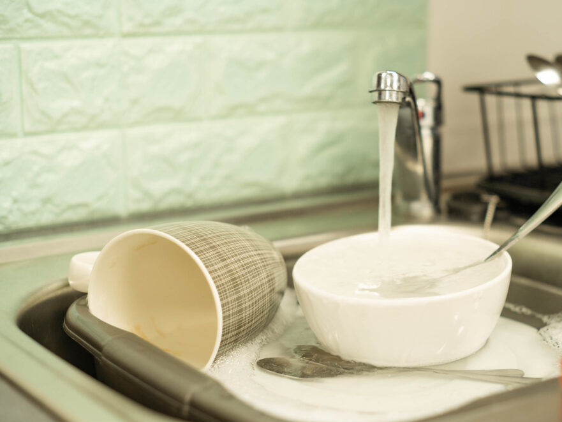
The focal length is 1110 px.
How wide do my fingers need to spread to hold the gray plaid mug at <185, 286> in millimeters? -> Around 92 millimetres
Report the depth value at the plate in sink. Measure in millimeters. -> Around 688 millimetres
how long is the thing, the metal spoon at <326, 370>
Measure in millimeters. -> Around 184 millimetres
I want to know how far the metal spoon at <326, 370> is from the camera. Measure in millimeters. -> Around 708 millimetres
